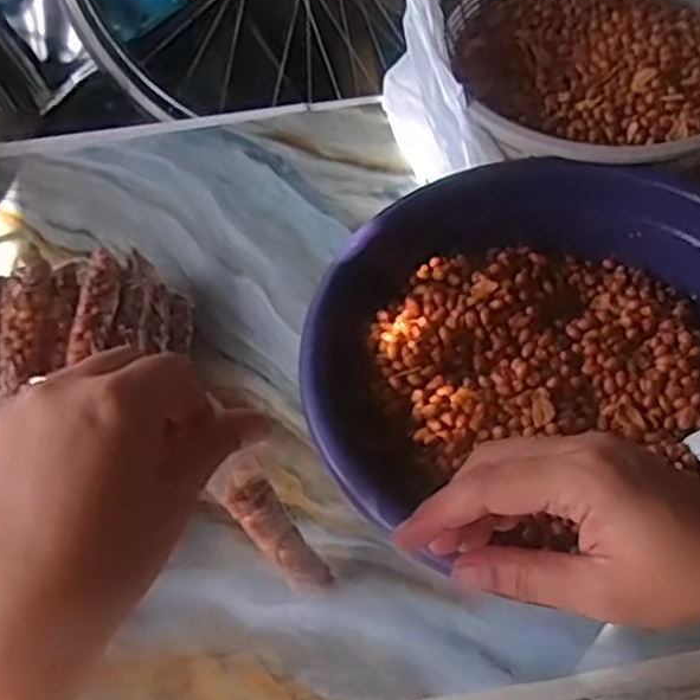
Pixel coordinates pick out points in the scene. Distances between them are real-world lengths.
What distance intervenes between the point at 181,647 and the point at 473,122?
1.424 feet

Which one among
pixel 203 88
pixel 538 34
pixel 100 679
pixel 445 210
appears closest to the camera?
pixel 100 679

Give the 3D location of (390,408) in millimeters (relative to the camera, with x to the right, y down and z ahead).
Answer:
(27, 38, 513)

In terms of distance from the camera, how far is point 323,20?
94.7 centimetres

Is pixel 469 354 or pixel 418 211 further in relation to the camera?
pixel 418 211

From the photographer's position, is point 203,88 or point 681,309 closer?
point 681,309

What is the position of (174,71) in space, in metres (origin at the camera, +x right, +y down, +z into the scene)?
(-0.200, -0.322, 0.991)

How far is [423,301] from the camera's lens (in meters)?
0.555

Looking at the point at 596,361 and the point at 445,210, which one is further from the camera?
the point at 445,210

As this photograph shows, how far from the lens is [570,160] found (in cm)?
59.6

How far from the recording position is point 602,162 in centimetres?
58.5

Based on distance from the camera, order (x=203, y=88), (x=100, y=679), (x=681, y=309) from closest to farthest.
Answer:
1. (x=100, y=679)
2. (x=681, y=309)
3. (x=203, y=88)

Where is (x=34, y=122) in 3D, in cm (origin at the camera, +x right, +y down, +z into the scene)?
(-38.4, -27.7, 106.5)

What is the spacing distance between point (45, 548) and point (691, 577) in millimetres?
220

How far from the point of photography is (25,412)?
27.0 centimetres

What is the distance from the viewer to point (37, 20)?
104.1cm

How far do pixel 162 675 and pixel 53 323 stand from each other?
264 millimetres

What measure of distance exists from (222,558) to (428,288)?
23.5 cm

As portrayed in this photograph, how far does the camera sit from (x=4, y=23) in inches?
40.89

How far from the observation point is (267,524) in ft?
1.382

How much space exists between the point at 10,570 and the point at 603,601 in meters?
0.201

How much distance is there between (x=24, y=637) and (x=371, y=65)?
969 mm

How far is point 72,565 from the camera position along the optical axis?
25.2cm
